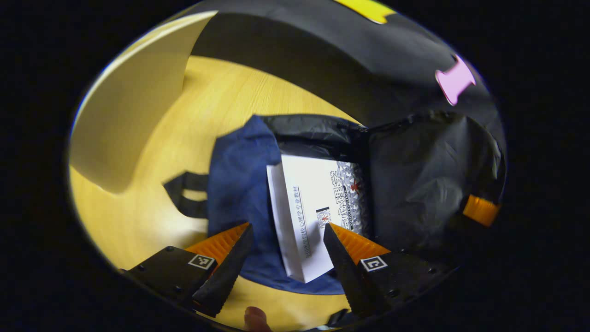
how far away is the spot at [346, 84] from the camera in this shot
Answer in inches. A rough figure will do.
From the lens, the spot at [346, 84] is about 12 inches away.
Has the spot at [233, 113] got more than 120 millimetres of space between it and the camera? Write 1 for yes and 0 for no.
1
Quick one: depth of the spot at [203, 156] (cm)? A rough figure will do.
Looking through the camera, the spot at [203, 156] is about 17 centimetres away.
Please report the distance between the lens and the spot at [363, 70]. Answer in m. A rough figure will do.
In camera coordinates, the spot at [363, 70] has a depth of 0.25 metres.
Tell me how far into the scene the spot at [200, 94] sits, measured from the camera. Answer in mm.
The spot at [200, 94] is at a depth of 196 millimetres.
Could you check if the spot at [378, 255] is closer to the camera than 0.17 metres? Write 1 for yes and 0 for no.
1
